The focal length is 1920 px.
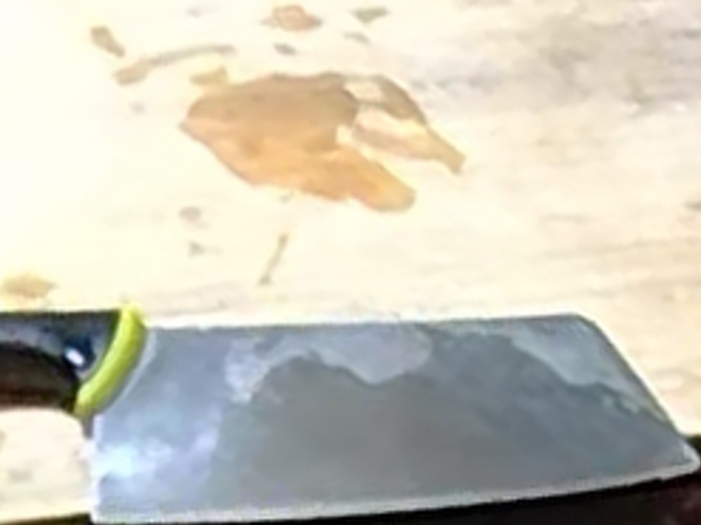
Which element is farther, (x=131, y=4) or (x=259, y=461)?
(x=131, y=4)

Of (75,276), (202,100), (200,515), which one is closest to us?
(200,515)

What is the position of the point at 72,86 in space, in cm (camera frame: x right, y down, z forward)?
(-9.5, -6.1, 67.3)

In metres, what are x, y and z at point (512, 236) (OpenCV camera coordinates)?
(0.052, -0.008, 0.623)

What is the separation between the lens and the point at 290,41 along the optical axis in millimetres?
697

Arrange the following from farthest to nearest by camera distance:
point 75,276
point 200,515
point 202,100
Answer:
1. point 202,100
2. point 75,276
3. point 200,515

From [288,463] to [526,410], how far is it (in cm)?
7.3

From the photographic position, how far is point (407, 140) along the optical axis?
658 millimetres

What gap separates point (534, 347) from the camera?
580mm

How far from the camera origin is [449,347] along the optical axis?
1.890 feet

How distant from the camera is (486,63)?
2.271ft

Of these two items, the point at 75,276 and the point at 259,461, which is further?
the point at 75,276

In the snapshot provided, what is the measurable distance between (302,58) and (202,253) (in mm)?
106

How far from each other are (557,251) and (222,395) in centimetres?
12.6

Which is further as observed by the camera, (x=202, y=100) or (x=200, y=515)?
(x=202, y=100)

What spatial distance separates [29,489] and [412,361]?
0.376ft

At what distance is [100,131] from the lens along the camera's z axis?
65.9cm

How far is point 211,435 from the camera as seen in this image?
0.550m

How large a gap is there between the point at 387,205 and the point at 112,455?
13.7 centimetres

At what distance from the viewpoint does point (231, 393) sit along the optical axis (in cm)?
56.1

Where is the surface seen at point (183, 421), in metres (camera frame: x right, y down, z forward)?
(-0.047, 0.045, 0.554)

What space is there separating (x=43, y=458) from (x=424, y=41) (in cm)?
22.9

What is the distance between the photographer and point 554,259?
61.6cm
